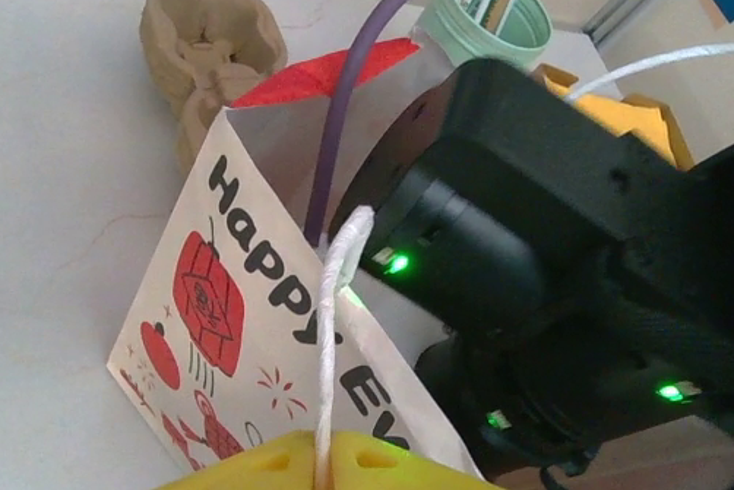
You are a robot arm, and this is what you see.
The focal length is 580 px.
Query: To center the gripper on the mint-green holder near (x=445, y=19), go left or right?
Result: right
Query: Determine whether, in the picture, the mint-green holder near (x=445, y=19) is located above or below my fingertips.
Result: above
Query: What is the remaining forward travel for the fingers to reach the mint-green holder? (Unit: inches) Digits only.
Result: 17.0
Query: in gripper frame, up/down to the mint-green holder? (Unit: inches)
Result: up by 1.4
